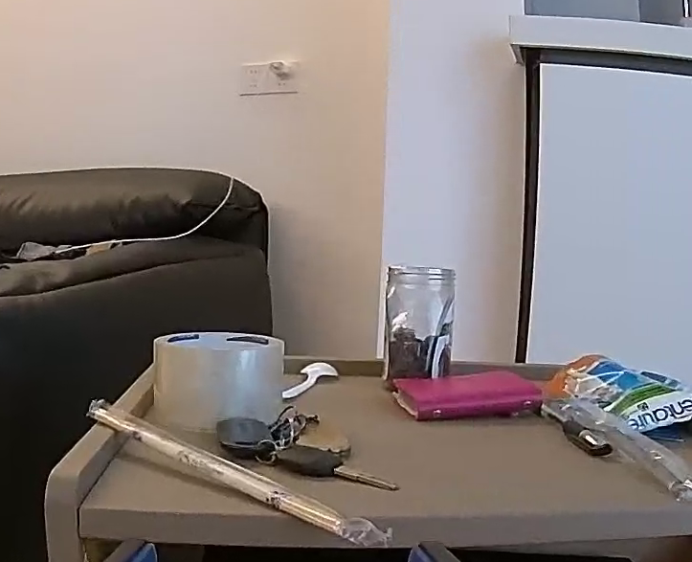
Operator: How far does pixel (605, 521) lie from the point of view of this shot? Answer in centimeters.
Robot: Its depth is about 32.5 cm.
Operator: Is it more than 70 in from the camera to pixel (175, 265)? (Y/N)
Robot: N
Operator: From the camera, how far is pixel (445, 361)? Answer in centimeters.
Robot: It's roughly 59.8 cm from the lens.
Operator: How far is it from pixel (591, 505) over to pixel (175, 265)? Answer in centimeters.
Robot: ~104.9 cm
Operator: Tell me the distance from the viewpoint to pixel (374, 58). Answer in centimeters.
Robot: Approximately 176.0 cm.
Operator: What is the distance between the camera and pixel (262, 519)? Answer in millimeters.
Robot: Looks like 307 mm.
